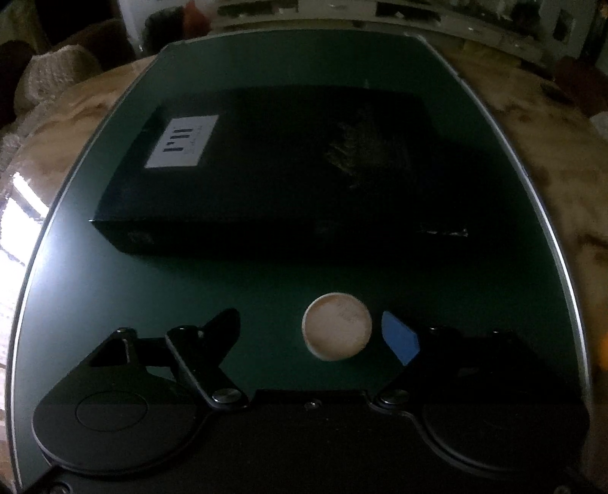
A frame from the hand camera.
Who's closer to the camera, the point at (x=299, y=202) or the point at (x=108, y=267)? The point at (x=299, y=202)
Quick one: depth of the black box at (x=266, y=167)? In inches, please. 7.3 inches
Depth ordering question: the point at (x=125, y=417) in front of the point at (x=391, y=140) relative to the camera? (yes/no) Yes
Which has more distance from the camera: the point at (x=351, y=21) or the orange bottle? I can't spot any orange bottle.
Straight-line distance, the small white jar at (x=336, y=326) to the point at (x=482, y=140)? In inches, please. 11.1 inches
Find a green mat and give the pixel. (x=114, y=274)
